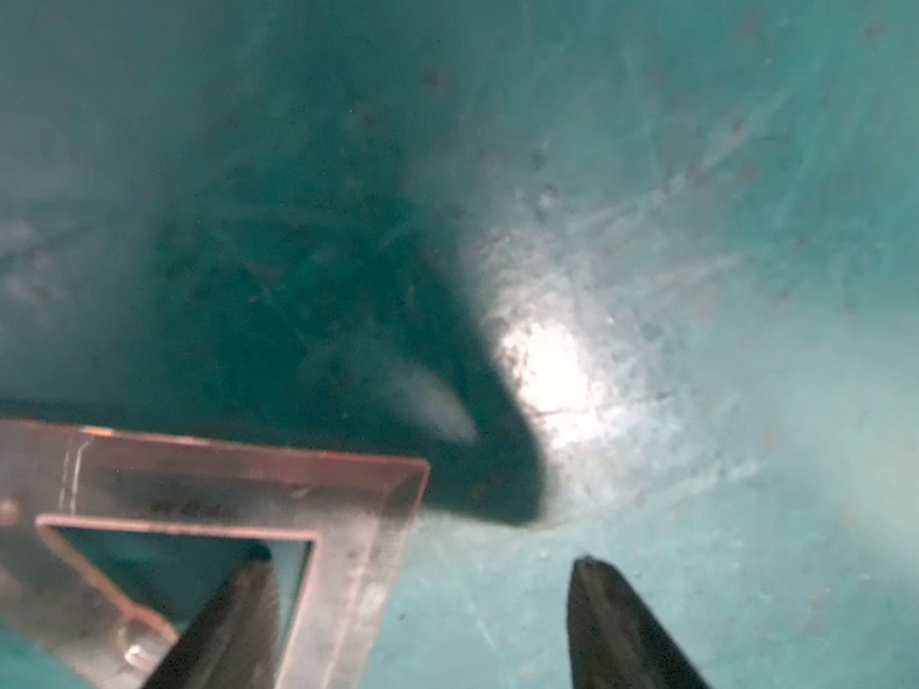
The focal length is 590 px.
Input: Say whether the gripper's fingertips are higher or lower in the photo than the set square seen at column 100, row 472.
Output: lower
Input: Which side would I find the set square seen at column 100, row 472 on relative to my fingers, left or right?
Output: left
